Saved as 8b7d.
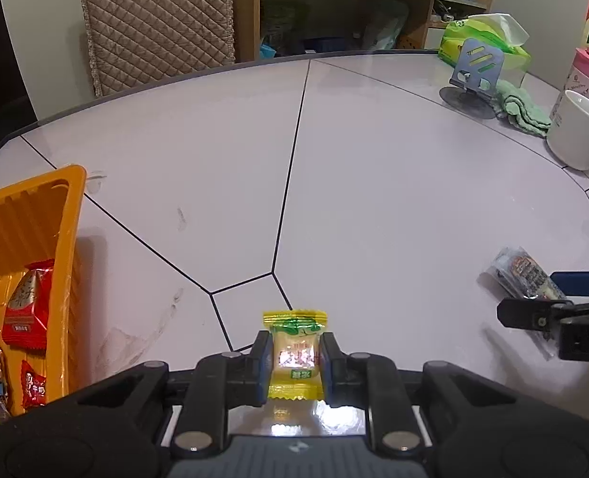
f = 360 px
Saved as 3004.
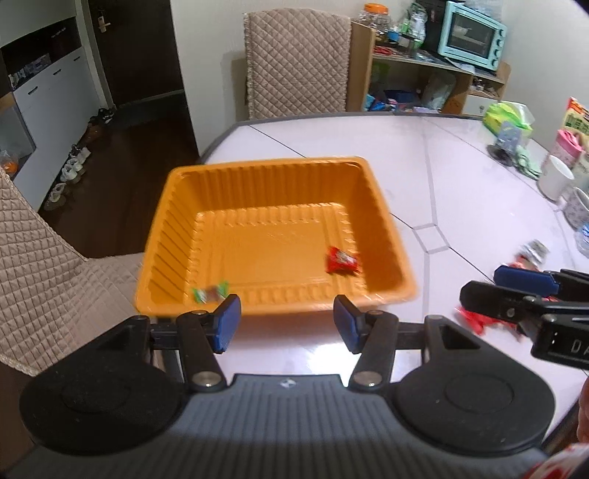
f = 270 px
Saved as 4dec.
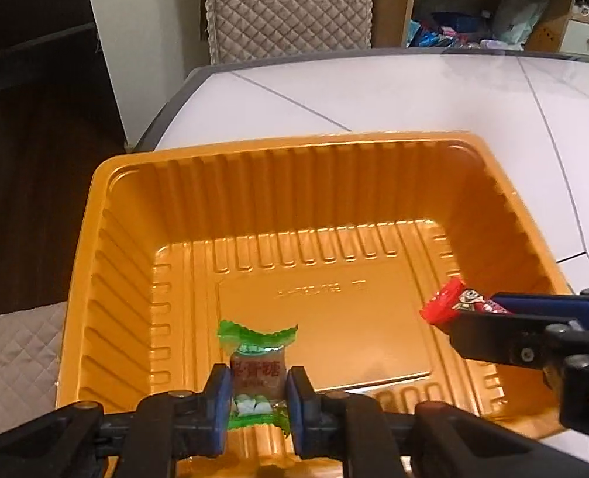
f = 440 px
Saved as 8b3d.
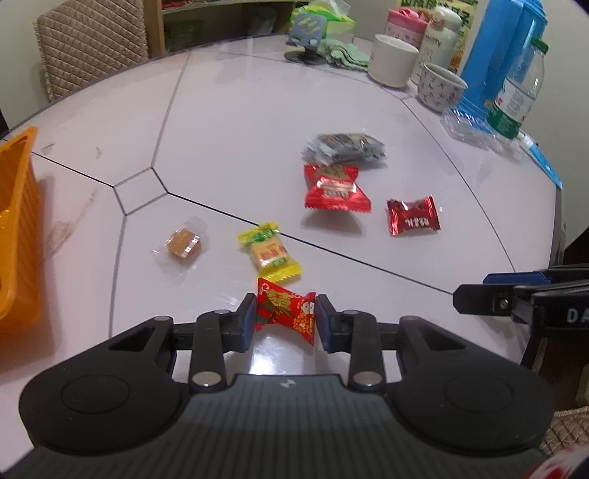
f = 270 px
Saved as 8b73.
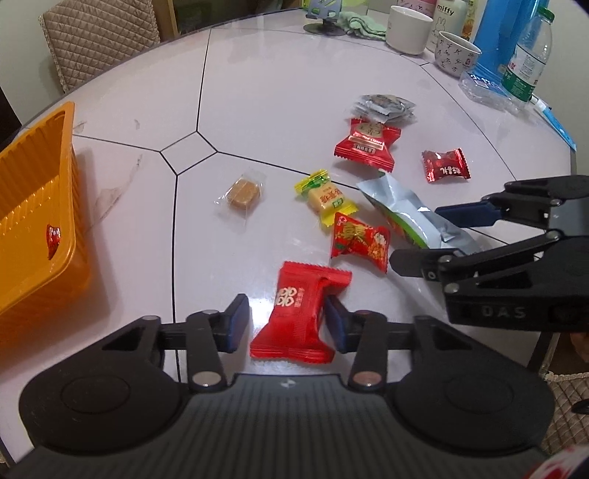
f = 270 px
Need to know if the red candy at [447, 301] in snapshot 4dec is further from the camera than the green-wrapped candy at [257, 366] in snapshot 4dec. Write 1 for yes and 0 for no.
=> 1
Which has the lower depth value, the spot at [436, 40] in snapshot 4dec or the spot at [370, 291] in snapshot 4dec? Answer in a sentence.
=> The nearer one is the spot at [370, 291] in snapshot 4dec.
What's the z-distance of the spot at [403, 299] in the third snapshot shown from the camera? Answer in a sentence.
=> It's roughly 28.7 cm from the lens.
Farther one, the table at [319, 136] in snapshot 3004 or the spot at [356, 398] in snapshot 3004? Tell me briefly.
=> The table at [319, 136] in snapshot 3004.
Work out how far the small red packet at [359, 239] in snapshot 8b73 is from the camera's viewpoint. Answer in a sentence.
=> It's roughly 18.3 cm from the lens.
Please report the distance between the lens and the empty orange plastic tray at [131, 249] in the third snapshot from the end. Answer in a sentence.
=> Its depth is about 26.9 cm.
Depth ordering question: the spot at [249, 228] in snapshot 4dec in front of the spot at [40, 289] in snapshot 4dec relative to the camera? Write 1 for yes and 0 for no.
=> 1
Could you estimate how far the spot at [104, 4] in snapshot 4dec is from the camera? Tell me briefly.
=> 105.7 cm.
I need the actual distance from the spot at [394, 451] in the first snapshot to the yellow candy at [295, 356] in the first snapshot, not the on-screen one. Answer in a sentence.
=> They're about 9.4 cm apart.
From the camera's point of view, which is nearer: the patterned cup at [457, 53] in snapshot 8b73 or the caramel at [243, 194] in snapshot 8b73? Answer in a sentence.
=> It looks like the caramel is nearer.
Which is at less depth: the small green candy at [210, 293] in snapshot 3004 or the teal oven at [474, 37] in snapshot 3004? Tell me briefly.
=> Closer: the small green candy
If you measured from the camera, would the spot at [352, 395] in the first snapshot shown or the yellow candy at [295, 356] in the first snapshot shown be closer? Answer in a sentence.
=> The spot at [352, 395] in the first snapshot shown is nearer.
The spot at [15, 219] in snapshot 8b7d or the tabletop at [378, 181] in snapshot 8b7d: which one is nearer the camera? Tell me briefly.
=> The spot at [15, 219] in snapshot 8b7d, it seems.
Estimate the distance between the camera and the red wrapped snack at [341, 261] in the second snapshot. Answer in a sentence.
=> It's 32.0 cm away.
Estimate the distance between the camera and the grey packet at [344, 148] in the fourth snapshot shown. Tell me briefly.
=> 25.1 cm, roughly.
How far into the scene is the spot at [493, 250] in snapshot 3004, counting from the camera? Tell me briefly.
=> 35.0 cm or so.
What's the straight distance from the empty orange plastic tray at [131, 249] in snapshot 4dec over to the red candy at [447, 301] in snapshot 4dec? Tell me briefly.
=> About 19.6 cm apart.
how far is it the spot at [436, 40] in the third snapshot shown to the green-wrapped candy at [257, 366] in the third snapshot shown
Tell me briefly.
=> Somewhere around 114.6 cm.
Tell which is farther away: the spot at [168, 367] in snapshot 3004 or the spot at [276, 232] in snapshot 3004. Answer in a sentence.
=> It would be the spot at [276, 232] in snapshot 3004.
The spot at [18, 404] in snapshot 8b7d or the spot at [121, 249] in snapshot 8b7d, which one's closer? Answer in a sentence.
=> The spot at [18, 404] in snapshot 8b7d is the nearer one.
